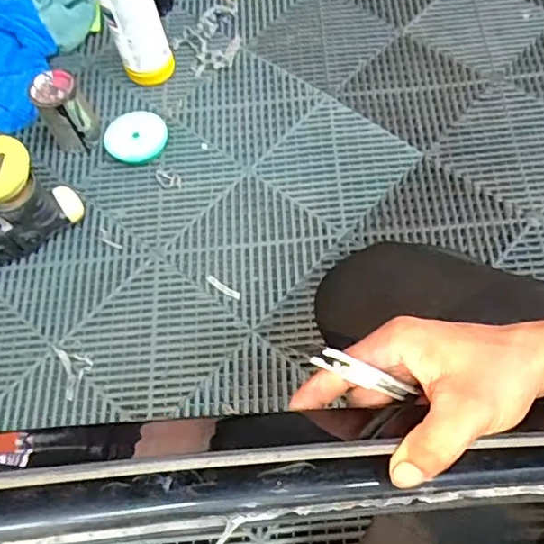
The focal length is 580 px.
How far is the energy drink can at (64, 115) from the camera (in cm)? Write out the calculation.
Edge pixels: (43, 72), (87, 151)
Real size: about 14.0 cm
Size in pixels = sqrt((87 - 43)^2 + (151 - 72)^2) = 90 px
Distance = focal length * real size / size in pixels = 580 * 14.0 / 90 = 90.2 cm
